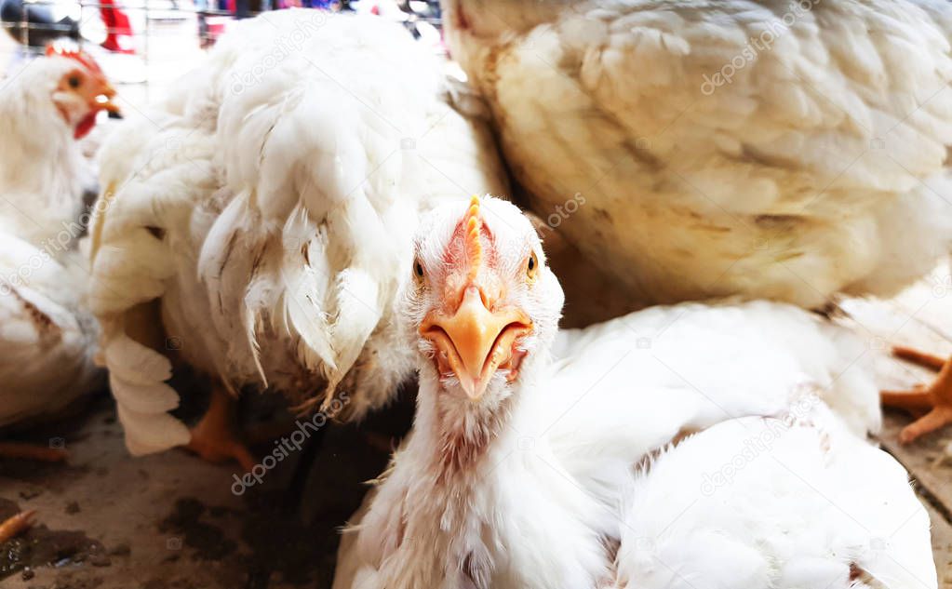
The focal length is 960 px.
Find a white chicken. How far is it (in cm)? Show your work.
Pixel: (275, 220)
Edge pixels: (127, 445), (401, 30)
Size in pixels = sqrt((401 - 127)^2 + (445 - 30)^2) = 497 px
Real size: about 32.0 cm
Depth = focal length * real size / size in pixels = 960 * 32.0 / 497 = 61.8 cm
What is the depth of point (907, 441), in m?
0.720
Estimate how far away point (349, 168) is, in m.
0.554
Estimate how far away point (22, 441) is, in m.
0.735
